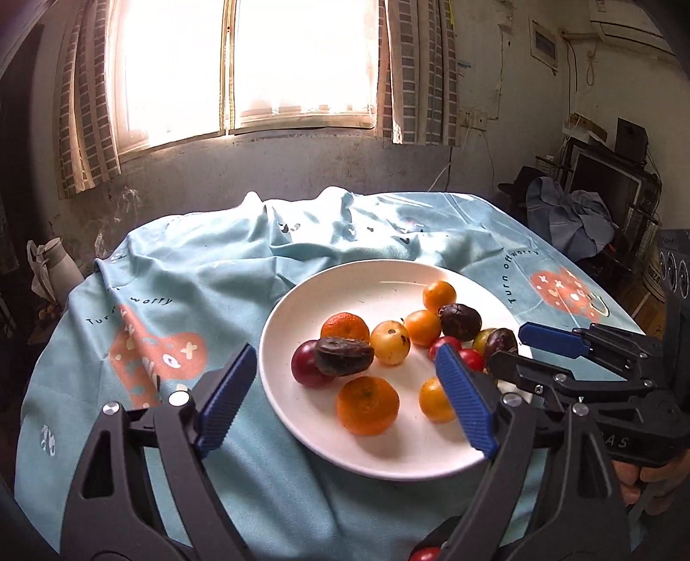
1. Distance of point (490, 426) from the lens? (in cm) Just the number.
6.5
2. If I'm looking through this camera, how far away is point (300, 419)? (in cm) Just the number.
16.7
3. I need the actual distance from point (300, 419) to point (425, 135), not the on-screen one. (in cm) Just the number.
90.1
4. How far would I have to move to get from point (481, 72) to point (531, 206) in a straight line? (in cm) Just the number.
64.4
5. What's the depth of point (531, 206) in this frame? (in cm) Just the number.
87.4
